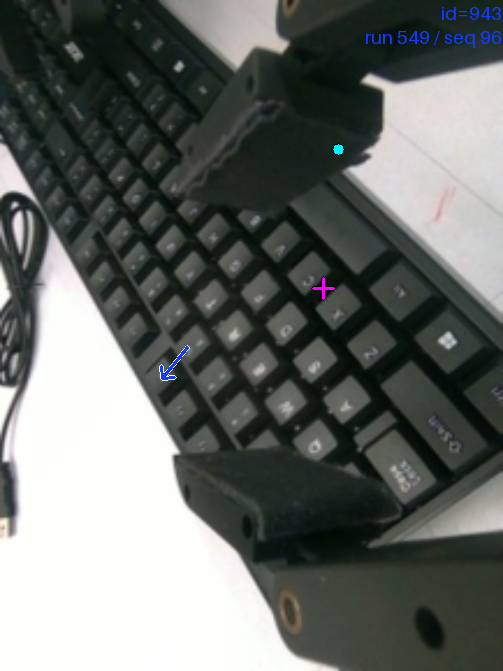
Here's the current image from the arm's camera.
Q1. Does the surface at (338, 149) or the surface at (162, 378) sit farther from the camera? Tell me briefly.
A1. The surface at (162, 378) is more distant.

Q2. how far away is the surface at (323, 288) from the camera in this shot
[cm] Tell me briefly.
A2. I'd estimate 17.6 cm.

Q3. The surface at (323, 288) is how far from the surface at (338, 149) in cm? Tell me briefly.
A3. 8.7 cm

